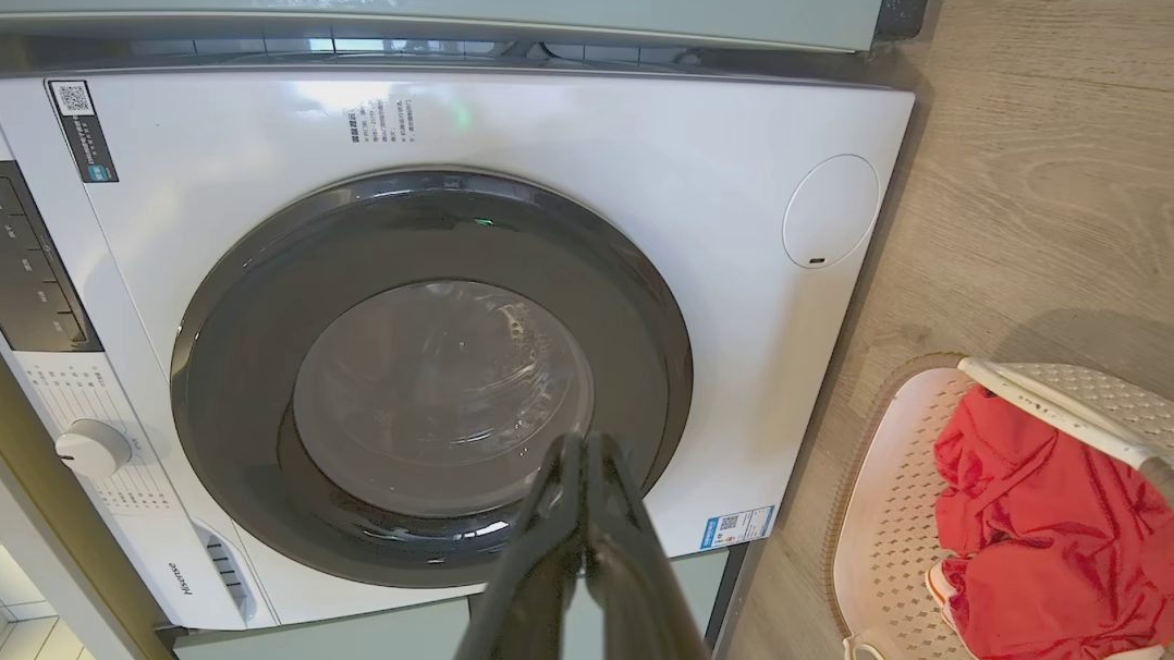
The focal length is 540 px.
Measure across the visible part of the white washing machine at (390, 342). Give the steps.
True size ~ 81.2 cm
Edges: (5, 356), (839, 326)
Apparent size = sqrt((839 - 5)**2 + (356 - 326)**2) = 835 px
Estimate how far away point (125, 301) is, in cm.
43.2
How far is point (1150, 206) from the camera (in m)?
0.35
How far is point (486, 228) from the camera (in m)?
0.43
